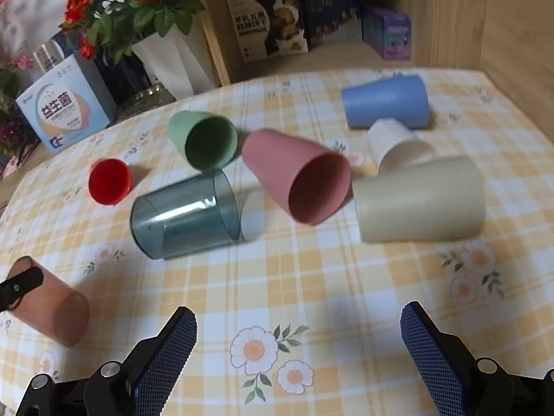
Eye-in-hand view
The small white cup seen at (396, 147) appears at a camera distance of 239 millimeters.
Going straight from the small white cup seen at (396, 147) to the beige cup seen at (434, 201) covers 69 millimeters.
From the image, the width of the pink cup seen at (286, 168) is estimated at 62 millimeters.
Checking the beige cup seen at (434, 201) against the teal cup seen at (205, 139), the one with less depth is the beige cup.
